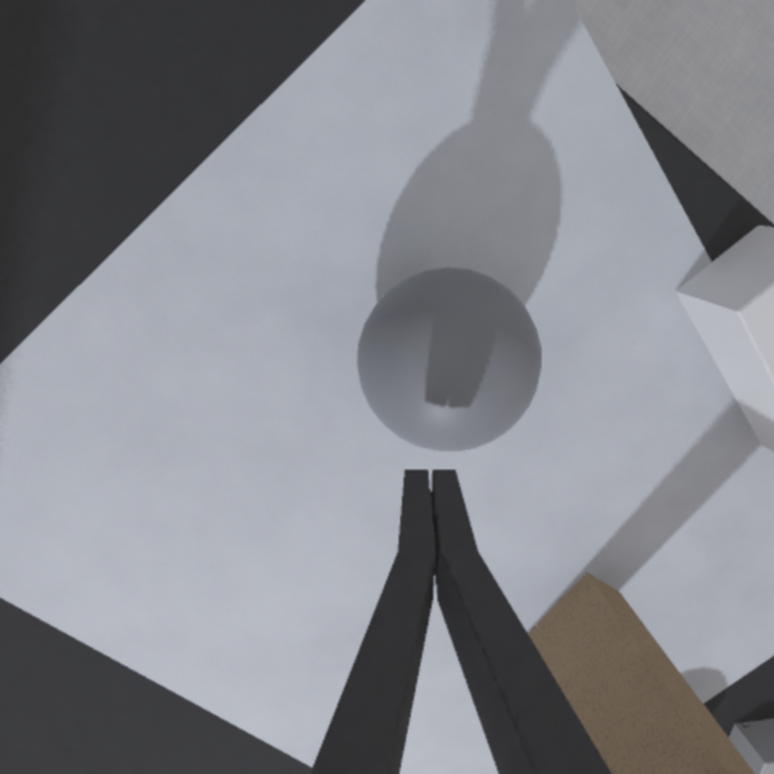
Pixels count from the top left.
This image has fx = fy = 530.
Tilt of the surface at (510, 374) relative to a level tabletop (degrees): 24 deg
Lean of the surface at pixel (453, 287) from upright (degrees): 24 deg
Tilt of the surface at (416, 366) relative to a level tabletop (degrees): 36 deg
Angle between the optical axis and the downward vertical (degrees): 24 deg
